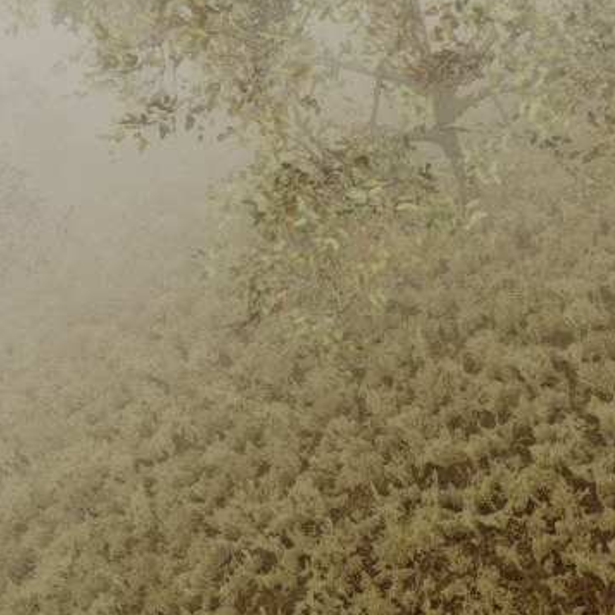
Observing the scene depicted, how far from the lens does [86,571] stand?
8.45m

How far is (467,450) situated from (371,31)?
525 cm

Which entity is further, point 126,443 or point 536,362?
point 126,443

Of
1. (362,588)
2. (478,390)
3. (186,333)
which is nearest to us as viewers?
(362,588)

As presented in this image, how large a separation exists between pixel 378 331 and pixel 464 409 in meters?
2.42

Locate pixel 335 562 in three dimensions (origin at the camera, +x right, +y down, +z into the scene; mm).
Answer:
(389, 2937, 6743)

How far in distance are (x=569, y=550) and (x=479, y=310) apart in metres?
3.55

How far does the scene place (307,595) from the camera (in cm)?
633

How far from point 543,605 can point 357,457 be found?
3.02 m

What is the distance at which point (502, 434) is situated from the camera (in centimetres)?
712

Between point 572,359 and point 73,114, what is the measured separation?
99.2 ft

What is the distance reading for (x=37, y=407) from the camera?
11.8m

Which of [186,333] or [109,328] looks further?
[109,328]

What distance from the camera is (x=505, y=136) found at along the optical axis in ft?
25.9

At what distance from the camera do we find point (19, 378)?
41.0ft

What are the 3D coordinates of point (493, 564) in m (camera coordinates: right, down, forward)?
(2.11, 2.84, 6.15)

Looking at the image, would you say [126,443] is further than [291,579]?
Yes

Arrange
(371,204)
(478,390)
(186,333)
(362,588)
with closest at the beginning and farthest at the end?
(371,204) → (362,588) → (478,390) → (186,333)

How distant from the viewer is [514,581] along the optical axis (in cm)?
581

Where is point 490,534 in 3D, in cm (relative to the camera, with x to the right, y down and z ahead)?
(216, 262, 639)

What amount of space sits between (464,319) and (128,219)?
1126 cm

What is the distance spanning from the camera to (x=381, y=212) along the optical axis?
681 centimetres

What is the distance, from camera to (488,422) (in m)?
7.42
